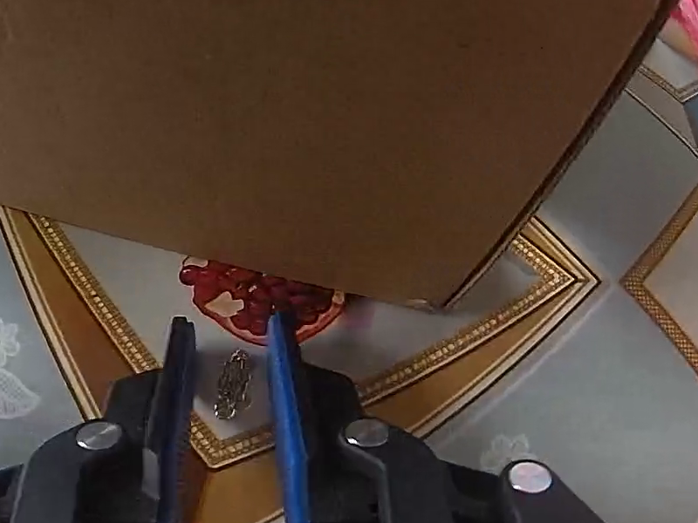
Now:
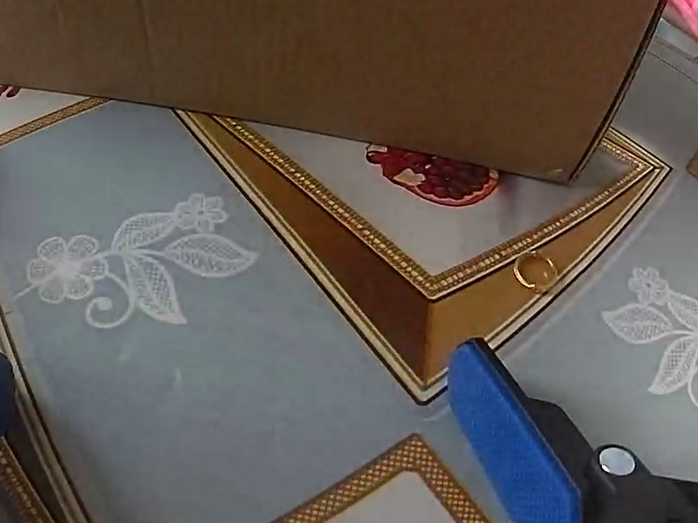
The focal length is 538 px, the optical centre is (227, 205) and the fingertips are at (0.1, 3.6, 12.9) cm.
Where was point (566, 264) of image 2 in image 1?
[406, 426]
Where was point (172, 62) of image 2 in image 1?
out of view
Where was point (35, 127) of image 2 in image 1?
out of view
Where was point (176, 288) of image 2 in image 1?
out of view
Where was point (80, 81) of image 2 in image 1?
out of view
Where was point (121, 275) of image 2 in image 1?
out of view
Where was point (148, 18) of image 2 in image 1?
out of view
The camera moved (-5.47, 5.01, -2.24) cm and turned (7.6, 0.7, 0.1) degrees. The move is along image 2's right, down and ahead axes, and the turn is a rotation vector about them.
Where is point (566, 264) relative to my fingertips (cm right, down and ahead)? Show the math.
In image 1: (406, 426)
Lens distortion: noticeable, but triangulation still works here
Corrected for the turn = (406, 426) rotated by (-7.6, -0.7, -0.1) degrees = (411, 513)
Shift in y = 513 - 264 = 249 px
Pixels from centre = 513 - 205 = 308 px
Depth = (focal length × move down - pixels from centre × move ahead) / shift = (538 × 5.01 - 308 × (-2.24)) / 249 = (2695.38 - (-689.92)) / 249 = 3385.3 / 249 = 13.6 cm
Right of the camera ≈ 10.1 cm
Down from the camera ≈ 1.8 cm
Offset = (right, down, depth) - fingertips = (10.1, 1.8, 13.6) - (0.1, 3.6, 12.9) = (10.0, -1.8, 0.7) cm
Between the fingers? no
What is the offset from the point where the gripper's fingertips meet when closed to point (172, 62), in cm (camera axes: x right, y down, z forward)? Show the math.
In image 1: out of view, so can't triangulate
Depth ≈ 15.2 cm
Right of the camera ≈ -1.6 cm
Down from the camera ≈ -4.2 cm
Offset = (right, down, depth) - fingertips = (-1.6, -4.2, 15.2) - (0.1, 3.6, 12.9) = (-1.7, -7.8, 2.3) cm
Between the fingers? no
